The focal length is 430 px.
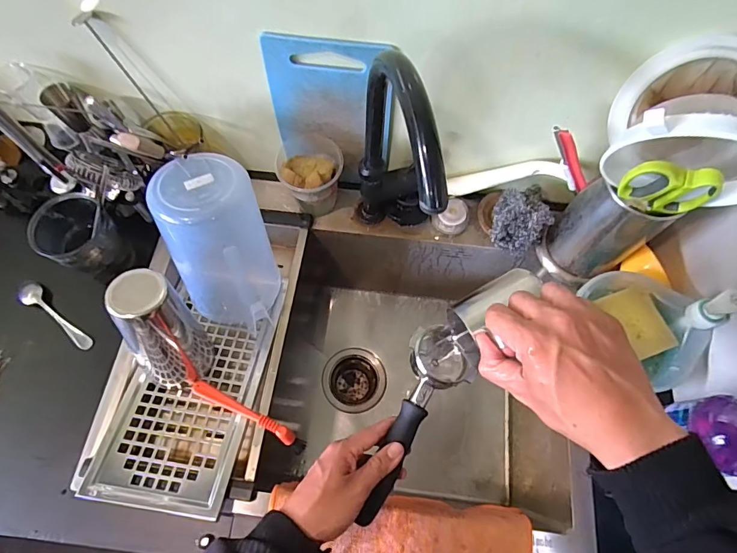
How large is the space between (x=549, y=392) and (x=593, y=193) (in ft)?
0.966

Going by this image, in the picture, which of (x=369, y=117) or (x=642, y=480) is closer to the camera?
(x=642, y=480)

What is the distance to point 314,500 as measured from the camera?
389 millimetres

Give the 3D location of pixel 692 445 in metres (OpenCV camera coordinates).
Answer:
(0.201, 0.105, 0.268)

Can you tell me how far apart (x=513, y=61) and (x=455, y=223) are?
0.720 feet

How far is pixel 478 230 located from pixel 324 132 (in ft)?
0.853

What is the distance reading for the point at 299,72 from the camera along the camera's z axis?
0.488 meters

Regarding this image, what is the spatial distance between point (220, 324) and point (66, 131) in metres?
0.352

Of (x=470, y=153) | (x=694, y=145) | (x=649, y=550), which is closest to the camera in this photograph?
(x=649, y=550)

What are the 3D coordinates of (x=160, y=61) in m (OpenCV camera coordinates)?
(-0.251, -0.260, 0.521)

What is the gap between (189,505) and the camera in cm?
47.3

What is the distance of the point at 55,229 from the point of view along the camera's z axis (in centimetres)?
54.1

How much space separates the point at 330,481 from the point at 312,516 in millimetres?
32

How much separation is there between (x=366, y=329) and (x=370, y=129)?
41.9 cm

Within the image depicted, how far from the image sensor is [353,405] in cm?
74.7

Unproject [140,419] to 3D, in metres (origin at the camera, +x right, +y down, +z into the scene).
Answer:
(-0.275, 0.172, 0.522)

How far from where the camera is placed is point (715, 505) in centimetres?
24.9

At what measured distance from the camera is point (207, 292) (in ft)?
1.870

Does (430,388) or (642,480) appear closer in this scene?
(642,480)

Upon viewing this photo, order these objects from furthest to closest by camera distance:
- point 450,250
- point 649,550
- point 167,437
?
point 450,250, point 167,437, point 649,550

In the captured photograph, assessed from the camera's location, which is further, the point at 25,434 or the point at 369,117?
the point at 25,434

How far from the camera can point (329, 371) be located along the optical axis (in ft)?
2.503

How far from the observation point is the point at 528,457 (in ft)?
2.065
